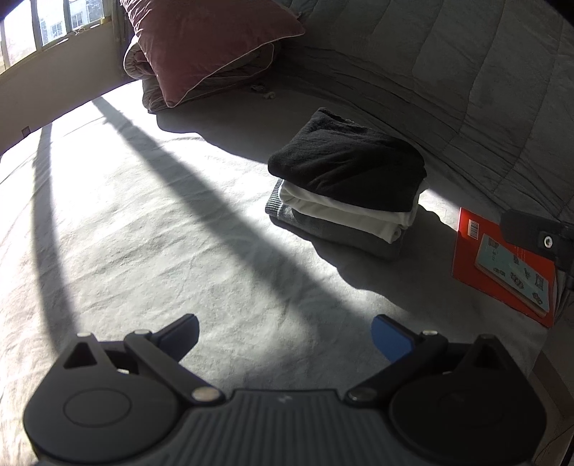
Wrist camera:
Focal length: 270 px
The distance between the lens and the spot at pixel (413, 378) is 6.5 centimeters.
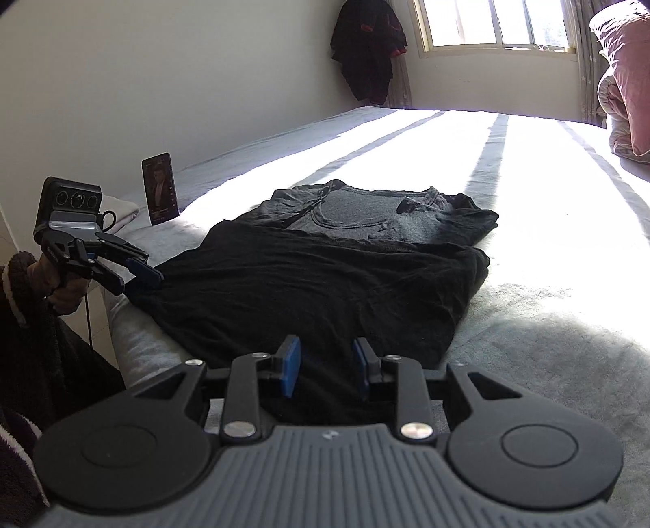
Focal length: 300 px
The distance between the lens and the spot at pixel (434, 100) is 233.6 centimeters.
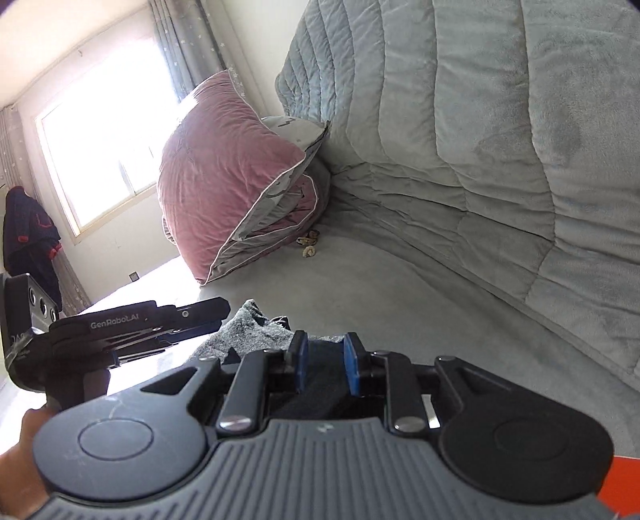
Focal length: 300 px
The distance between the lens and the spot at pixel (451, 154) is 29.4 centimeters.
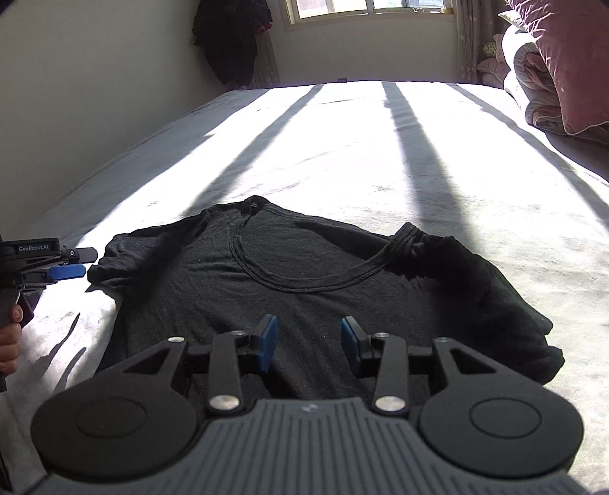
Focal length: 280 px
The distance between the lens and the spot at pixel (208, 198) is 45.1 centimeters.
